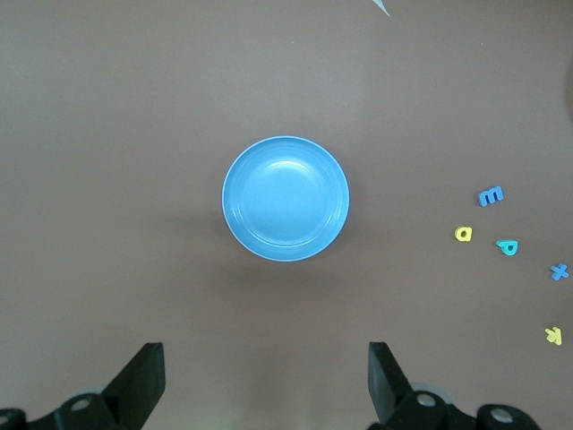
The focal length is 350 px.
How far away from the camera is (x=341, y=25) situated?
0.513 m

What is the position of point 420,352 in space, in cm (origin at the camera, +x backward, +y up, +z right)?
(-62.0, -24.0, 23.6)

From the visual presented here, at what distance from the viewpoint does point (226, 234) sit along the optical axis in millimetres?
574

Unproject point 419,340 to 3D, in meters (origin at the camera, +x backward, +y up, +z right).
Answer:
(-0.615, -0.217, 0.232)

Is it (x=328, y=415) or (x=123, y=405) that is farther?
(x=328, y=415)

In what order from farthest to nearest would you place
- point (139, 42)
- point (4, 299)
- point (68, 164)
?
point (4, 299), point (68, 164), point (139, 42)

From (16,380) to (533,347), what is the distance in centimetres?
93.5

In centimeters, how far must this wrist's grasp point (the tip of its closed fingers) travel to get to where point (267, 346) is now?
48.0

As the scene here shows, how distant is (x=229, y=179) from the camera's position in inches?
21.03

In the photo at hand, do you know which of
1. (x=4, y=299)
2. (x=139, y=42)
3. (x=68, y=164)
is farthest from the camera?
(x=4, y=299)

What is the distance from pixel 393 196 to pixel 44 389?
709mm

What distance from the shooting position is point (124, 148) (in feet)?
1.787

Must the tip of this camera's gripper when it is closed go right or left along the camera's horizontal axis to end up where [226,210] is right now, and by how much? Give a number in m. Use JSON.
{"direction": "left", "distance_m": 0.088}

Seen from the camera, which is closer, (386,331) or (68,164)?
(68,164)

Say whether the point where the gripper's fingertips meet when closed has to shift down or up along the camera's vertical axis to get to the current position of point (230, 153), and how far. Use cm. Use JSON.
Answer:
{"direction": "up", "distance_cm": 16.5}

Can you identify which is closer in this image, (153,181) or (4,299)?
(153,181)

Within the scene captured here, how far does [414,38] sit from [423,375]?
1.873ft

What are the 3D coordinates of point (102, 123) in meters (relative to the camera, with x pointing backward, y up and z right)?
(-0.537, 0.149, -0.291)

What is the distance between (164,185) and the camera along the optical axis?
557mm

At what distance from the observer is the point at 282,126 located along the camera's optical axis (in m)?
0.541

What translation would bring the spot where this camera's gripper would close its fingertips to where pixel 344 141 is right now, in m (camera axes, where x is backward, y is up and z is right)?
(-0.382, 0.183, 0.097)

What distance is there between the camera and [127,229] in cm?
57.1

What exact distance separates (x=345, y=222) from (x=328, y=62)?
0.250m

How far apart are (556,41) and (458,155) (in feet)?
0.701

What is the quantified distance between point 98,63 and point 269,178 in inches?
12.20

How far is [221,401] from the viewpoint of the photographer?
2.088 ft

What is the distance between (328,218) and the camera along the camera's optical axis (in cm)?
55.4
